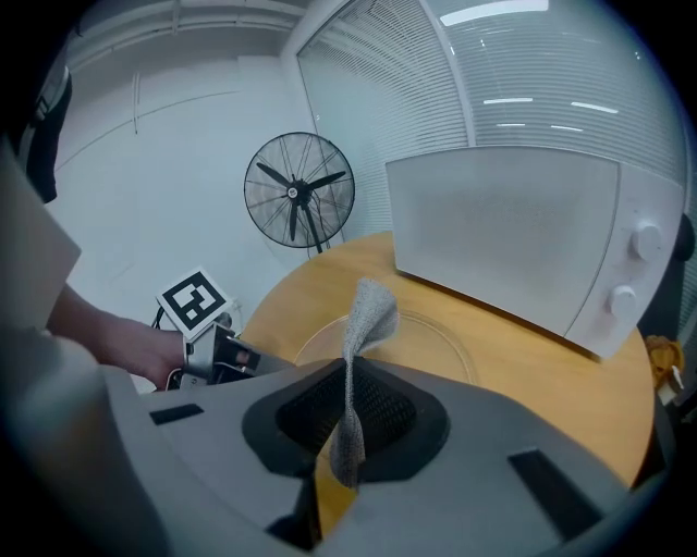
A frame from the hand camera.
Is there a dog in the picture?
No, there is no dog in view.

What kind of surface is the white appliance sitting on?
A round-edged wooden table

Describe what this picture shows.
A gripper holds a piece of fabric above a table with a white microwave-like appliance on it, while a black fan stands by the wall and a person's arm is visible at the left.

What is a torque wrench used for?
It is used to tighten bolts or nuts to a specific torque.

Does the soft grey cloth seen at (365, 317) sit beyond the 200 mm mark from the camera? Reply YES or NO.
NO

